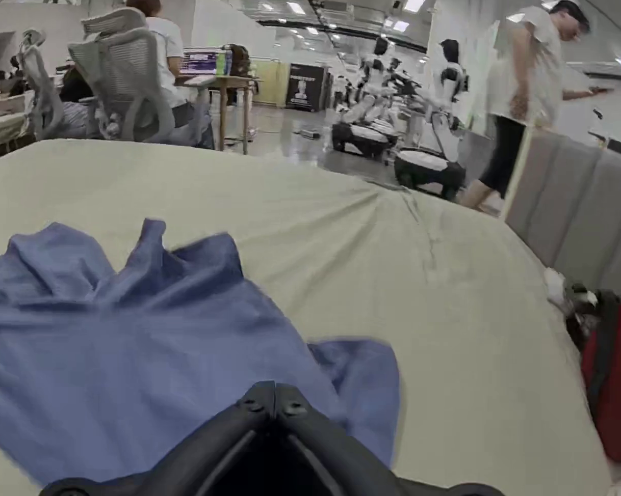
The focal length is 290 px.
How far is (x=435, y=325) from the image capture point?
36.8cm

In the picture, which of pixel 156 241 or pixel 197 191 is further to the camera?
pixel 197 191

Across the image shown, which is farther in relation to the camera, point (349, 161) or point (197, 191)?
point (349, 161)

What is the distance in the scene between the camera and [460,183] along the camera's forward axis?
2557mm

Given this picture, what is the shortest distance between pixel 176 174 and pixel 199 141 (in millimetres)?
906

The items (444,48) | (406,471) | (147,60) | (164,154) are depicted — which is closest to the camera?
(406,471)

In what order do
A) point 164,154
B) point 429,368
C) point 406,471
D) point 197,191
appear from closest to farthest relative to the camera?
point 406,471 < point 429,368 < point 197,191 < point 164,154

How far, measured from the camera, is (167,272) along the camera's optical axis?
0.33 m

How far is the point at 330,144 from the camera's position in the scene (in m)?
3.81

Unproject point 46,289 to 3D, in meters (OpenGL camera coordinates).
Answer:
(-0.324, -0.050, -0.256)

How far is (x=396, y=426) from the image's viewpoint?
232 millimetres

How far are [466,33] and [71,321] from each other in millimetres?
6415

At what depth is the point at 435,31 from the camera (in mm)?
4261

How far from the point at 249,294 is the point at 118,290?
0.509 ft

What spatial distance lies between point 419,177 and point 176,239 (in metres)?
2.62

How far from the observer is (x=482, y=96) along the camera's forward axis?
2.72 metres

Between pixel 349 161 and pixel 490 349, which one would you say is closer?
pixel 490 349

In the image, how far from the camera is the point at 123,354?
0.749 feet

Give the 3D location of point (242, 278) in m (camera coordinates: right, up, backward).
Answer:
(-0.084, -0.039, -0.355)

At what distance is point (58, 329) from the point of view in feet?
0.73

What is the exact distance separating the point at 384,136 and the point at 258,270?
3.46 m

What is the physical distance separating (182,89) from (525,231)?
62.35 inches

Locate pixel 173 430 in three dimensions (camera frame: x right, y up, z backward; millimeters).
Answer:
(-107, -146, -184)
